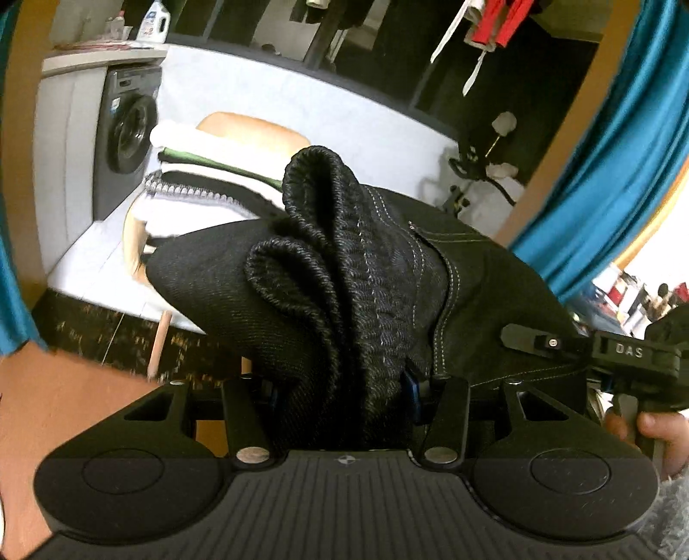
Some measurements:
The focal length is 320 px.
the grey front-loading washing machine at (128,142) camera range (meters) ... 1.27
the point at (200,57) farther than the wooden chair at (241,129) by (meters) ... 0.51
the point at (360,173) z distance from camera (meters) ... 1.91
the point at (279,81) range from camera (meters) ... 1.52
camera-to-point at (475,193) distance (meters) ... 1.70
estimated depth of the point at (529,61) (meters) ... 1.39
